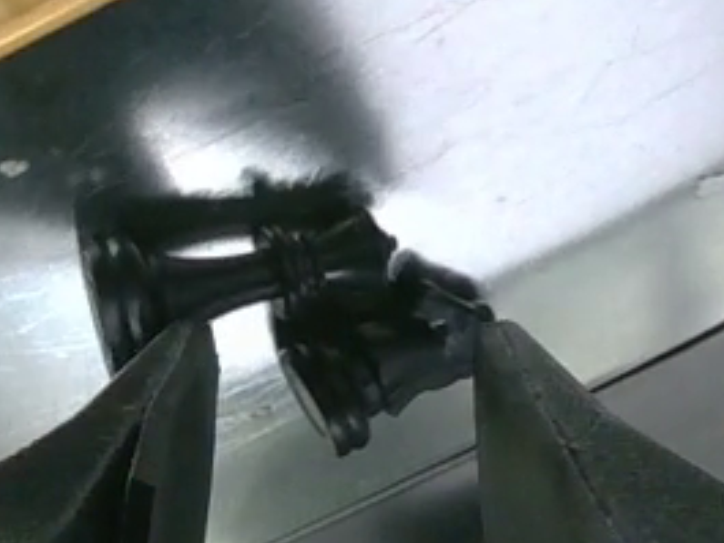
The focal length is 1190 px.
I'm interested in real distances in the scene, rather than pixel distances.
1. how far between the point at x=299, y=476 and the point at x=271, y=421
Approximately 0.5 inches.
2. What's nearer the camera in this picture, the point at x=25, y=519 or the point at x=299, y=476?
I'd say the point at x=25, y=519.
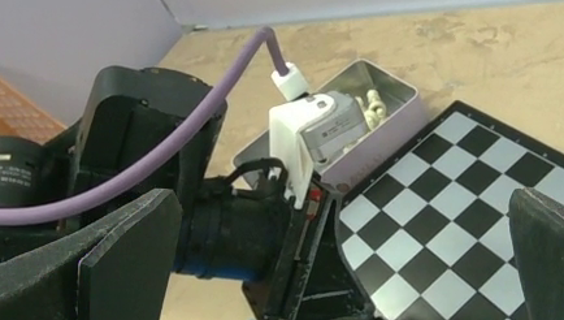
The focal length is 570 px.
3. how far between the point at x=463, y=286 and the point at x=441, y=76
Approximately 11.1 inches.
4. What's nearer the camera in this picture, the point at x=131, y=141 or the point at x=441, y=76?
I'd say the point at x=131, y=141.
